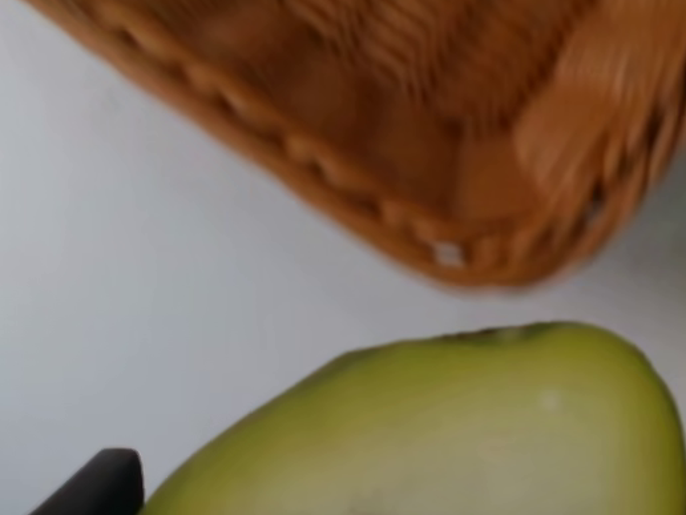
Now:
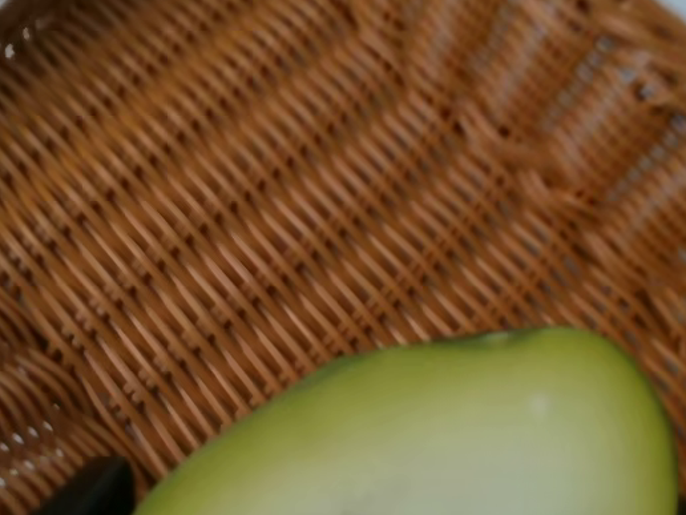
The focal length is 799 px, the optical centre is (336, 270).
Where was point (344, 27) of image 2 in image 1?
out of view
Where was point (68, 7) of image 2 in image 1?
out of view
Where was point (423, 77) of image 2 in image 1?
out of view
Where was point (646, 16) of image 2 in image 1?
out of view
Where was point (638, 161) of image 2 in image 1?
out of view
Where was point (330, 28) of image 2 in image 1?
out of view
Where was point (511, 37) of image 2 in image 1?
out of view
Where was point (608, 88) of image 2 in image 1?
out of view
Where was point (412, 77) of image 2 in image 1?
out of view
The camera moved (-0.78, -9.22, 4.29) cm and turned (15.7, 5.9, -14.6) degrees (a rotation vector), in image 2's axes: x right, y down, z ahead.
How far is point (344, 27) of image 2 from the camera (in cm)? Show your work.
Match in image 1: out of view, so can't triangulate
Depth by eye: about 23.8 cm
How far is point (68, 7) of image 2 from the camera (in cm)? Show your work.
Match in image 1: out of view, so can't triangulate
Depth by eye: about 23.9 cm
